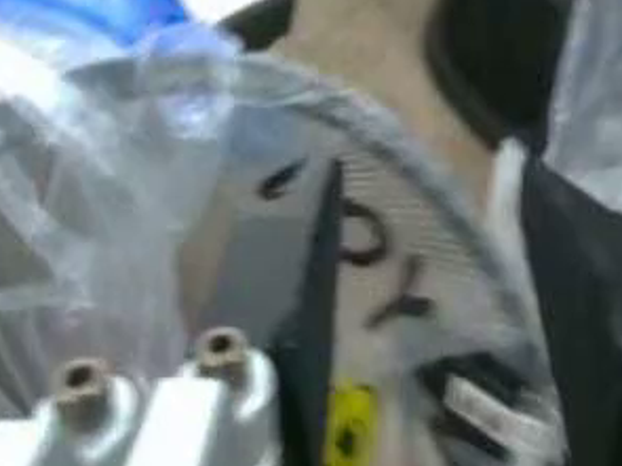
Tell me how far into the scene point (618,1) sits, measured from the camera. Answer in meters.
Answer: 0.633 m
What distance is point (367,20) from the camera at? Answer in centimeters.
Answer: 87.2 cm
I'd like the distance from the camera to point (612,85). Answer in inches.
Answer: 26.9 in
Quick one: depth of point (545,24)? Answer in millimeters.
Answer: 677 mm
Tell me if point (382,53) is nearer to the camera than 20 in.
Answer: no
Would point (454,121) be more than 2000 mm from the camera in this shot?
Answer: no
